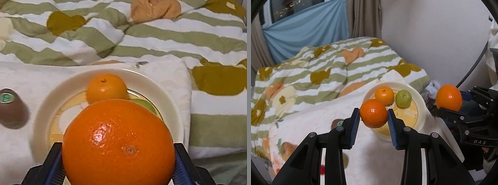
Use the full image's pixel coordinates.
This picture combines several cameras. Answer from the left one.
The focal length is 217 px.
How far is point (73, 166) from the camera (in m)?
0.10
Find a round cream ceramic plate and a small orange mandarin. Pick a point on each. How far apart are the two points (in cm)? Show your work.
Round cream ceramic plate: pixel (45, 120), depth ≈ 29.3 cm
Small orange mandarin: pixel (106, 87), depth ≈ 28.3 cm
Offset in the image plane ≈ 9.9 cm
Depth offset = 29.3 − 28.3 = 1.0 cm
Total distance = √(offset in the image plane² + depth offset²) = √(9.9² + 1.0²) = 10.0 cm
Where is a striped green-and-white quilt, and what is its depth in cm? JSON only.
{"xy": [116, 29], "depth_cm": 72.2}
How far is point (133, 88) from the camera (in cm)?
33.1
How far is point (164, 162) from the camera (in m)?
0.09
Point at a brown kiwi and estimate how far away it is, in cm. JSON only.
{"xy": [9, 107], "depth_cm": 29.0}
